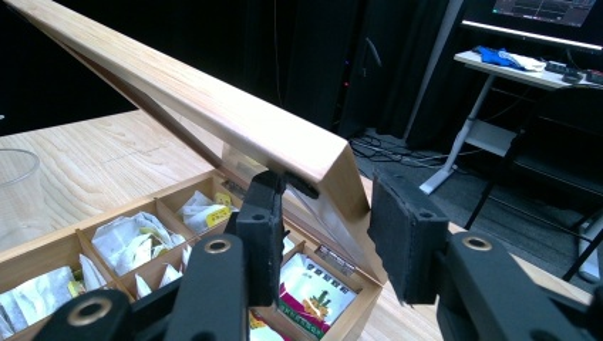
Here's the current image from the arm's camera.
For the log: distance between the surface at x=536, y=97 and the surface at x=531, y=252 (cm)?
Roughly 80.9 cm.
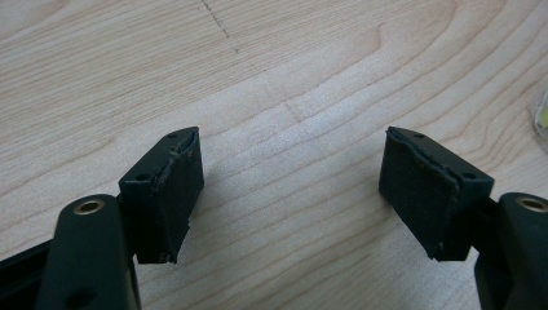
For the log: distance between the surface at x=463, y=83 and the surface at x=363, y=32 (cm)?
Roughly 5.2 cm.
